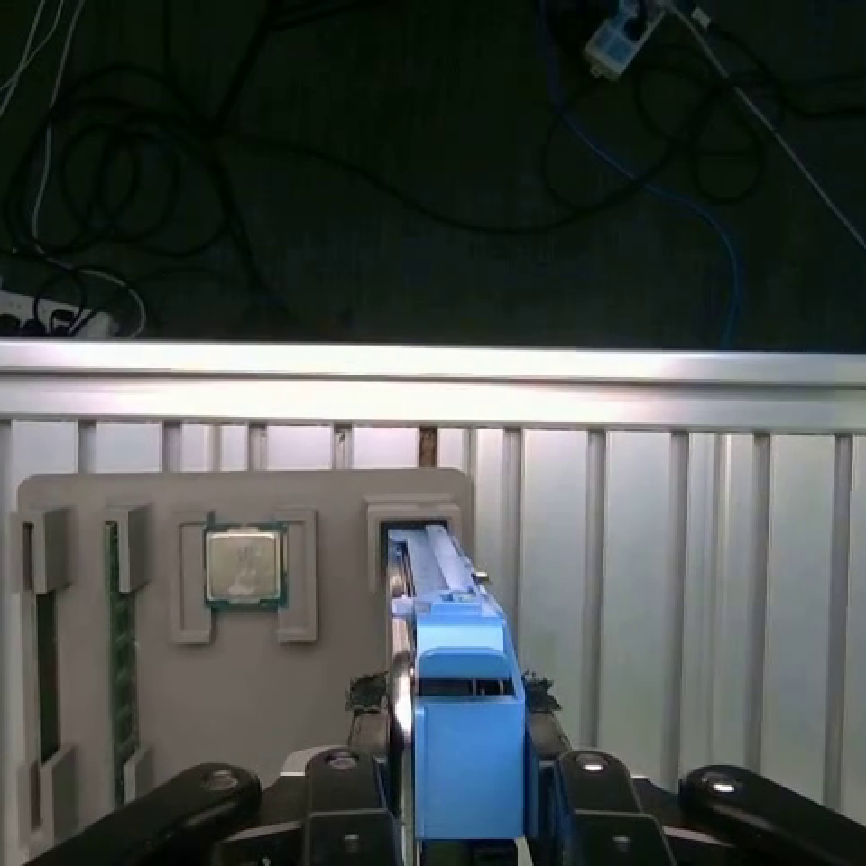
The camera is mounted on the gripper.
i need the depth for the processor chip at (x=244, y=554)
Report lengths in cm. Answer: 31.2 cm, roughly.
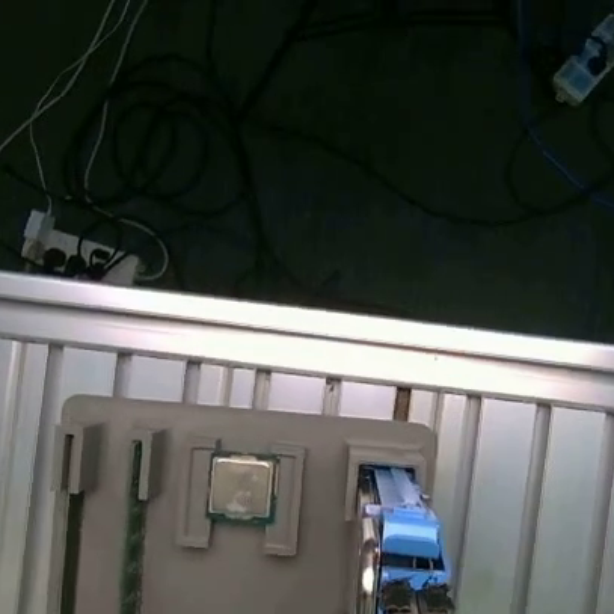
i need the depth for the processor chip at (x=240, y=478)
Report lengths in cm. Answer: 31.5 cm, roughly.
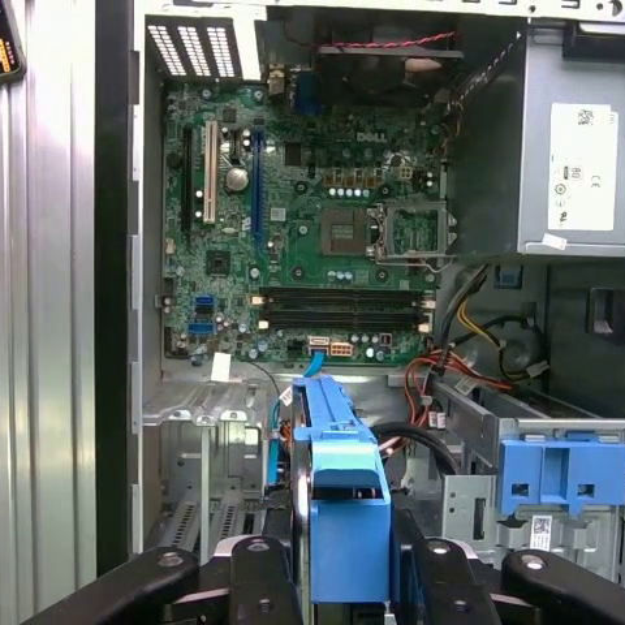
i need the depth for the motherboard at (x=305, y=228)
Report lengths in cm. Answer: 45.6 cm, roughly.
